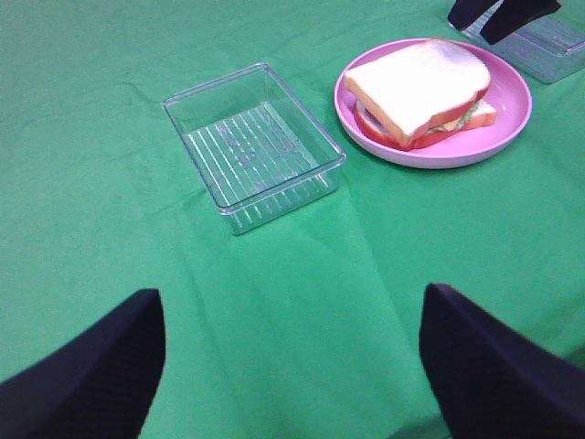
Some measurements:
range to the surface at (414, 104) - 46.9 cm
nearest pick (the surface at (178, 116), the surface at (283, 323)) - the surface at (283, 323)
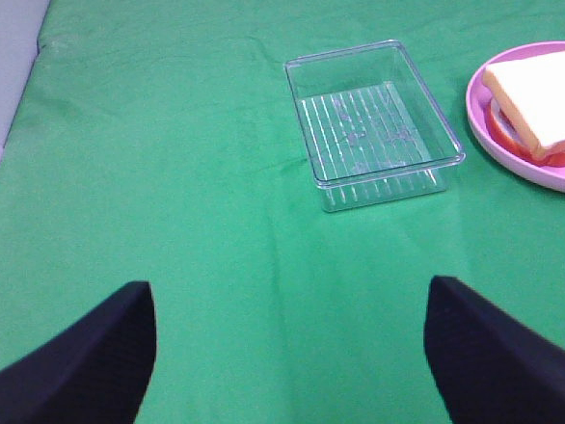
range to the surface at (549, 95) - 44.3 cm
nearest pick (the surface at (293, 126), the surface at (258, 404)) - the surface at (258, 404)
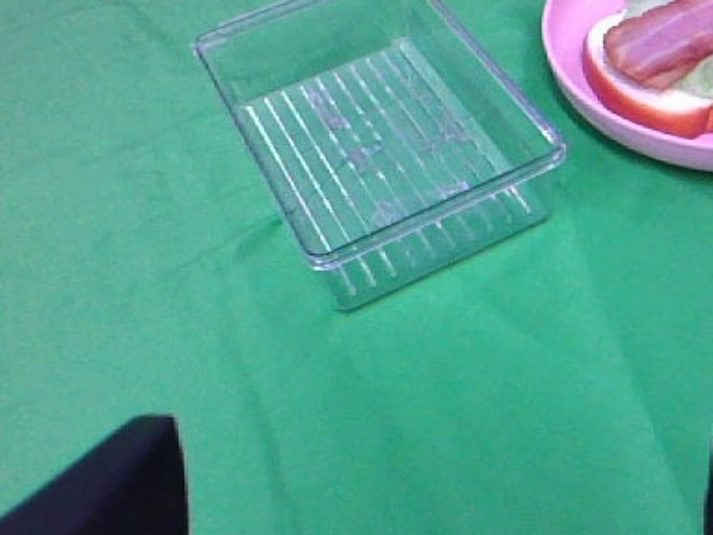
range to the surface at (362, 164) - 50.5 cm
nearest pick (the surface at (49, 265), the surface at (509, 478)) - the surface at (509, 478)
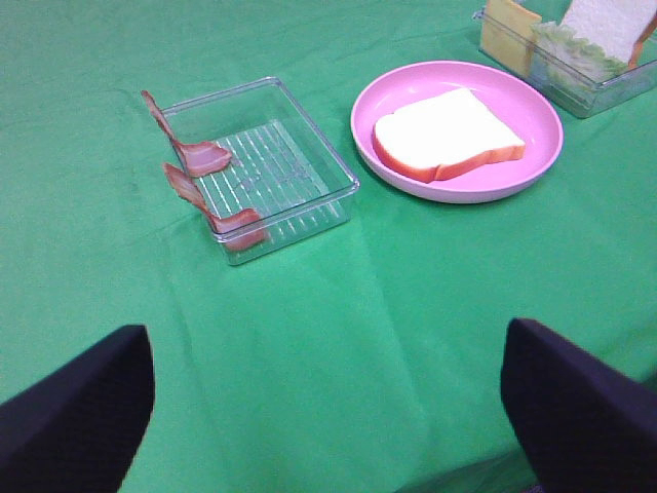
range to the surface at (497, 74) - 56.9 cm
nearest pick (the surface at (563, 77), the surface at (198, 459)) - the surface at (198, 459)
